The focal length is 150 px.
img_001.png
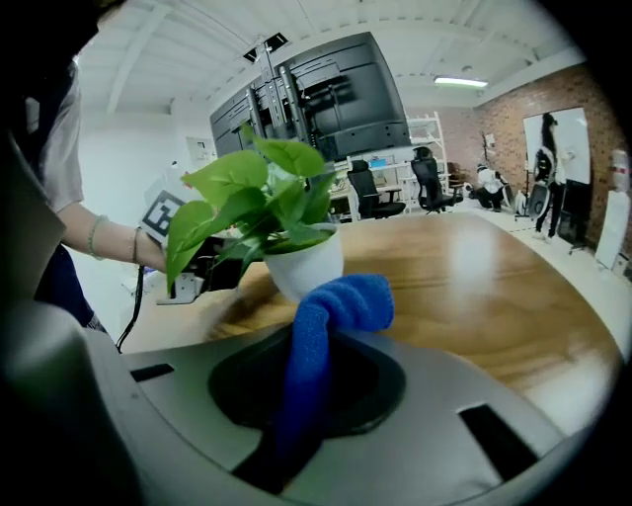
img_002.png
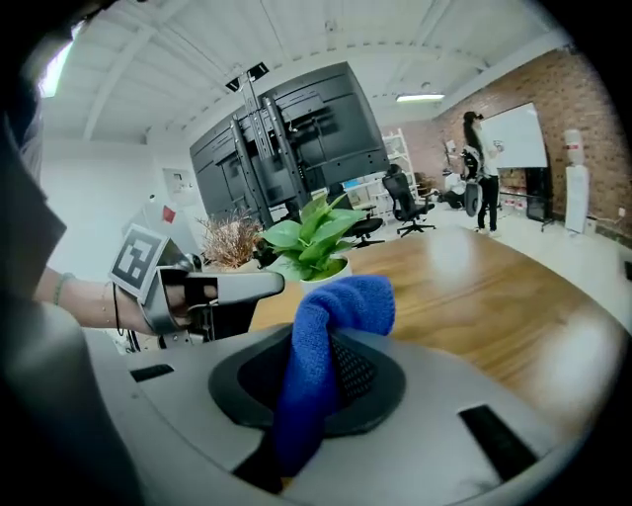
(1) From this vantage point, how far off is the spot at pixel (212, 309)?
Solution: Looks like 0.141 m.
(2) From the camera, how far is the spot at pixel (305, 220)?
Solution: The depth is 0.223 m.
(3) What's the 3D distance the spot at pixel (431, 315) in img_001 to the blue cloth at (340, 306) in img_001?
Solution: Close to 0.105 m.
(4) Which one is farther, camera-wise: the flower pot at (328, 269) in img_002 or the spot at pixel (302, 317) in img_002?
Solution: That would be the flower pot at (328, 269) in img_002.
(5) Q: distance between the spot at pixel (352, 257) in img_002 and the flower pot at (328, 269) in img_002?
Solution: Just about 0.243 m.
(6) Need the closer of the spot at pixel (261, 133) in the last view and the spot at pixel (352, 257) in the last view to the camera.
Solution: I'd say the spot at pixel (352, 257) in the last view.
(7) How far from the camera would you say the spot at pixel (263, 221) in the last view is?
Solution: Somewhere near 0.711 m.
